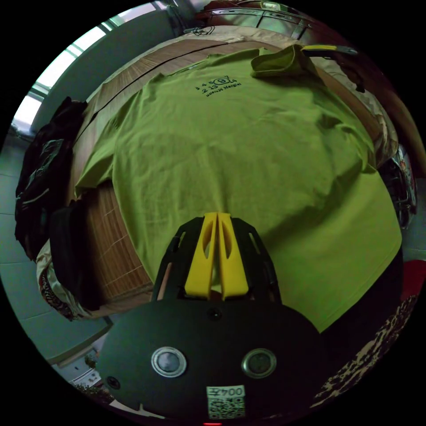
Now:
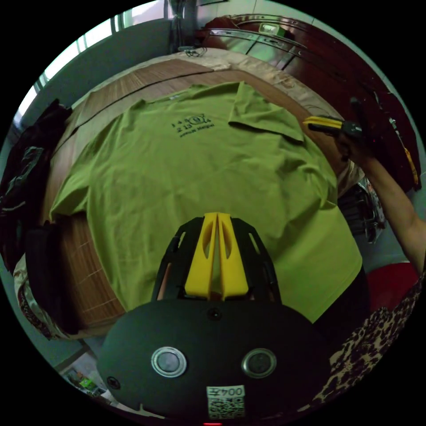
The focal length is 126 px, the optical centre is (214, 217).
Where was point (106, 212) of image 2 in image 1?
[133, 175]
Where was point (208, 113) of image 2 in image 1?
[233, 75]
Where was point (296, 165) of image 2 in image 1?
[333, 123]
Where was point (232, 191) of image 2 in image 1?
[271, 141]
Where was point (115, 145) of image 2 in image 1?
[138, 115]
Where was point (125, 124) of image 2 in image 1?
[146, 96]
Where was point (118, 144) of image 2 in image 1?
[141, 114]
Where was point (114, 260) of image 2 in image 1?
[140, 223]
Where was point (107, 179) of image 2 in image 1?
[132, 144]
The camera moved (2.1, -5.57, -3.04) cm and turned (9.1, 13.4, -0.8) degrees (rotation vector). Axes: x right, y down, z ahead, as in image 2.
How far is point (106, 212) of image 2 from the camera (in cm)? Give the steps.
Match in image 1: (133, 175)
Lens distortion: too large to triangulate
Depth ≈ 25.8 cm
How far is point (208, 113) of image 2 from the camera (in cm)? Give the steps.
Match in image 1: (233, 75)
Lens distortion: too large to triangulate
Depth ≈ 35.1 cm
